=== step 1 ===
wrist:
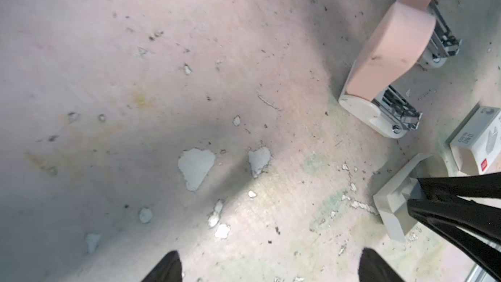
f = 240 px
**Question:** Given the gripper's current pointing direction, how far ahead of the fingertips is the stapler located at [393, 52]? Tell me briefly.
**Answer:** Approx. 3.3 centimetres.

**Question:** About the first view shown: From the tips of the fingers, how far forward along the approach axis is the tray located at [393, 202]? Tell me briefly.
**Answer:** Close to 6.7 centimetres.

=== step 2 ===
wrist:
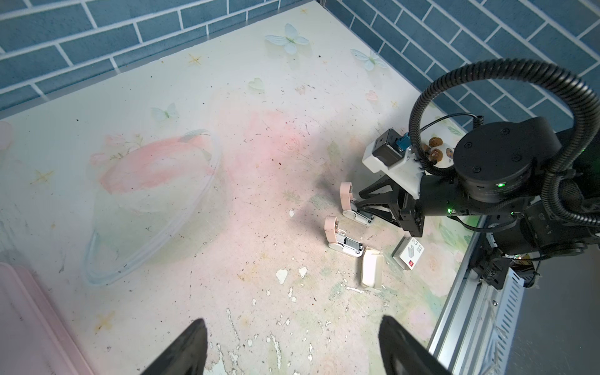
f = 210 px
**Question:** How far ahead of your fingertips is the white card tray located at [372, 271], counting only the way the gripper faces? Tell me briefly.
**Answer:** Around 21.7 centimetres to go.

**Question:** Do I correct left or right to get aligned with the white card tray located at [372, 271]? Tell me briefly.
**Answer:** I'd say right.

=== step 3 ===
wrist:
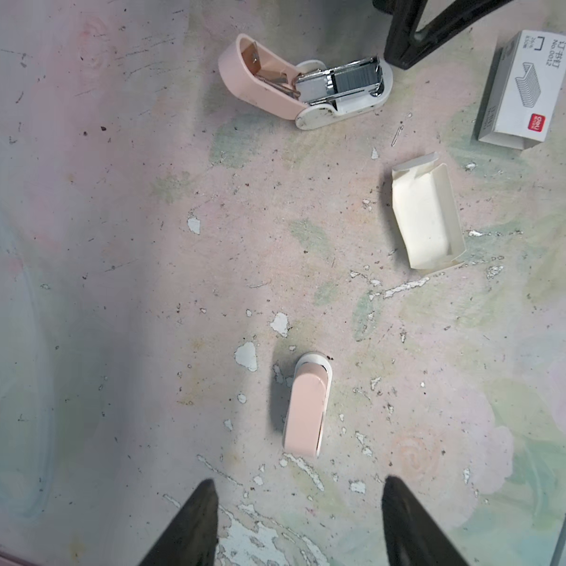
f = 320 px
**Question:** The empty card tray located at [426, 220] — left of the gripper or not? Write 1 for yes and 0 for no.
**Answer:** 0

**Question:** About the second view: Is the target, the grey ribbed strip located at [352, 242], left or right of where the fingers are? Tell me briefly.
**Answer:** Hmm, right.

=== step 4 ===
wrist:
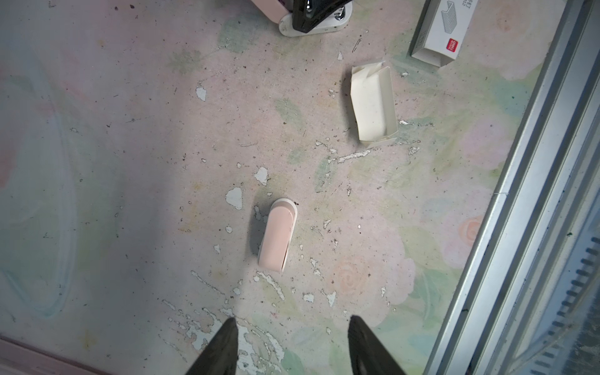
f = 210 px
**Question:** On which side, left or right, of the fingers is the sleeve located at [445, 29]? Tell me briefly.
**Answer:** Looks like right.

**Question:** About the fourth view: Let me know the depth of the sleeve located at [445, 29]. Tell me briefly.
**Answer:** Roughly 17.9 centimetres from the viewpoint.

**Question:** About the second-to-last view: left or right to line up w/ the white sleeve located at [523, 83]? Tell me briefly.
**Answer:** For the white sleeve located at [523, 83], it's right.

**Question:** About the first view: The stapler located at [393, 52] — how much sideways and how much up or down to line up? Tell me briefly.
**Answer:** 4.9 centimetres right and 6.7 centimetres up in the gripper frame.

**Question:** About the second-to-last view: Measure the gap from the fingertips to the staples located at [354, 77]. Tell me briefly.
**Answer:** It's 21.0 centimetres.

